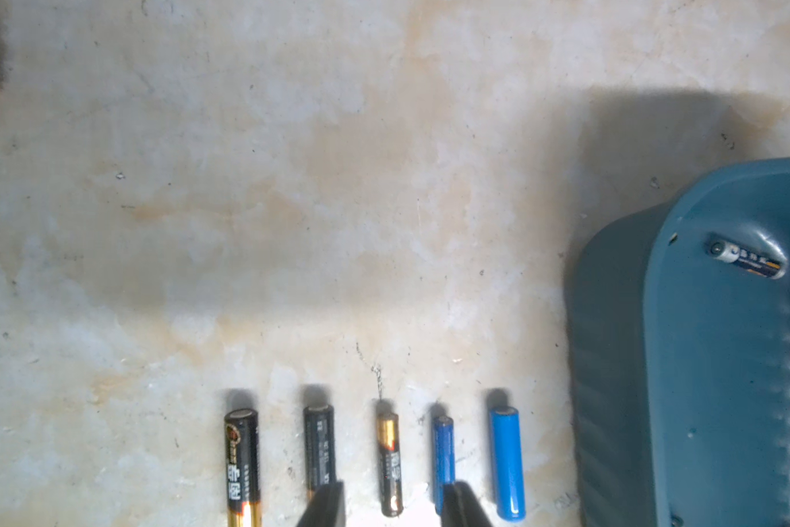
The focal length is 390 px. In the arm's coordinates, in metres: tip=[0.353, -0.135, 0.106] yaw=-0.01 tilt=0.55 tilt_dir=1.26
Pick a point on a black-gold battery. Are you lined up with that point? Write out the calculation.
Black-gold battery: pixel (388, 420)
Going straight down, the gripper lands at: (371, 406)
Error right in the image ≈ 0.007 m
Error up in the image ≈ -0.004 m
Image right, in the arm's axes = (cos(yaw), sin(yaw)) = (cos(-0.01), sin(-0.01)) = (1.000, -0.010)
Image up, in the arm's axes = (-sin(yaw), cos(yaw)) = (0.010, 1.000)
Move = error right · image right + error up · image up = 0.007 · (1.000, -0.010) + (-0.004) · (0.010, 1.000) = (0.007, -0.004) m
Goal = tip + move = (0.353, -0.135) + (0.007, -0.004) = (0.360, -0.139) m
Length of the move = √(0.007² + (-0.004)²) = 0.008 m
Lined up (within 0.02 m)? 0.008 < 0.02, so yes
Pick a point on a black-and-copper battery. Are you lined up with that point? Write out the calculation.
Black-and-copper battery: pixel (242, 420)
Going straight down, the gripper lands at: (371, 406)
Error right in the image ≈ -0.055 m
Error up in the image ≈ 0.000 m
Image right, in the arm's axes = (cos(yaw), sin(yaw)) = (cos(-0.01), sin(-0.01)) = (1.000, -0.010)
Image up, in the arm's axes = (-sin(yaw), cos(yaw)) = (0.010, 1.000)
Move = error right · image right + error up · image up = -0.055 · (1.000, -0.010) + 0.000 · (0.010, 1.000) = (-0.055, 0.001) m
Goal = tip + move = (0.353, -0.135) + (-0.055, 0.001) = (0.298, -0.134) m
Length of the move = √((-0.055)² + 0.001²) = 0.055 m
Lined up (within 0.02 m)? 0.055 ≥ 0.02, so no
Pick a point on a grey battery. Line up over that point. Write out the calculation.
Grey battery: pixel (724, 250)
Going straight down, the gripper lands at: (371, 406)
Error right in the image ≈ 0.186 m
Error up in the image ≈ 0.071 m
Image right, in the arm's axes = (cos(yaw), sin(yaw)) = (cos(-0.01), sin(-0.01)) = (1.000, -0.010)
Image up, in the arm's axes = (-sin(yaw), cos(yaw)) = (0.010, 1.000)
Move = error right · image right + error up · image up = 0.186 · (1.000, -0.010) + 0.071 · (0.010, 1.000) = (0.187, 0.069) m
Goal = tip + move = (0.353, -0.135) + (0.187, 0.069) = (0.540, -0.066) m
Length of the move = √(0.187² + 0.069²) = 0.199 m
Already lined up (within 0.02 m)? 0.199 ≥ 0.02, so no
